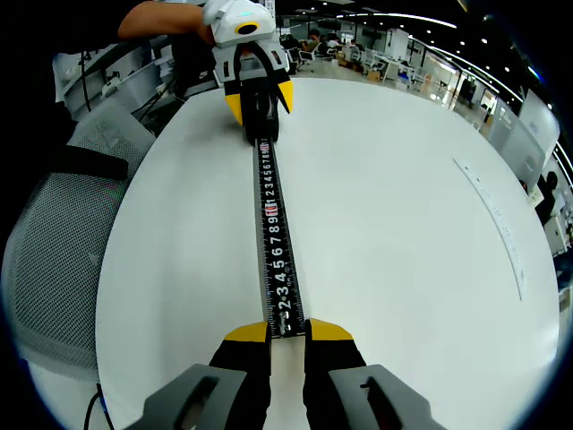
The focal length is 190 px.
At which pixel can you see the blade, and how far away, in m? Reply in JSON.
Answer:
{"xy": [272, 242], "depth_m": 0.148}

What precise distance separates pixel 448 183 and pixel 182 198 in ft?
1.189

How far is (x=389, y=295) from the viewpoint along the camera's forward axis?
135 mm

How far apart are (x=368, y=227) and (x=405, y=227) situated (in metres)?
0.043

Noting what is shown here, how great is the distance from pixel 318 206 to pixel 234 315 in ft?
0.404

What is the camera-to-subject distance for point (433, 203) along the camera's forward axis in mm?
183

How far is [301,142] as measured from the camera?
235 mm

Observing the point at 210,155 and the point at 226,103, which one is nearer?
the point at 210,155

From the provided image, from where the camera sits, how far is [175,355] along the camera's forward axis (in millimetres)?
109

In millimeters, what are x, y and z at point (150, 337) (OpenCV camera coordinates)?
(-122, 96, 114)

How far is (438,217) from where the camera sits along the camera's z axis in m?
0.173

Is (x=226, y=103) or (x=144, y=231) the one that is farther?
(x=226, y=103)

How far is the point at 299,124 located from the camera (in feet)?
0.860

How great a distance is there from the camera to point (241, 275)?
0.147 m

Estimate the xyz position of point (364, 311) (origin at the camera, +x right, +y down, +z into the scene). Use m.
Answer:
(0.059, 0.065, 0.130)

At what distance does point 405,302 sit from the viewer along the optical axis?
13.0 centimetres

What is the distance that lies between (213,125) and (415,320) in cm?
38.4
